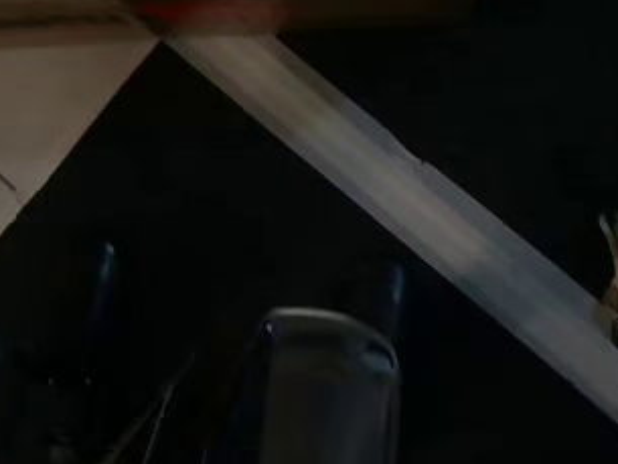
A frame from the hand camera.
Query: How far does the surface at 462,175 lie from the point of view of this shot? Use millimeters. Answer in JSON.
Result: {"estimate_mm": 647}
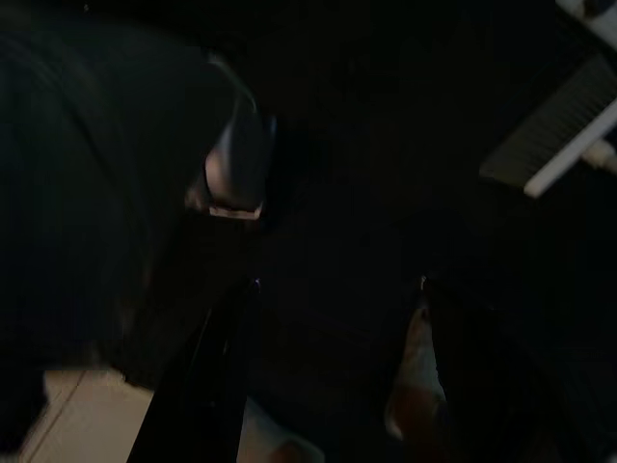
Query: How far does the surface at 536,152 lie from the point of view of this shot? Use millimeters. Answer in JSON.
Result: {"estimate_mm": 656}
